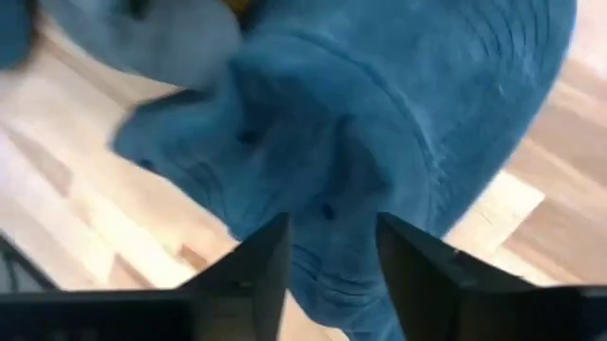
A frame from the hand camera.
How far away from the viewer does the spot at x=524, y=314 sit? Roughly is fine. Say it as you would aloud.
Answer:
Four centimetres
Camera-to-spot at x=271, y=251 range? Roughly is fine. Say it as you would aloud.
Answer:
Seven centimetres
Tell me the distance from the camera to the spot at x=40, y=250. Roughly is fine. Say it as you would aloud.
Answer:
Thirty-one centimetres
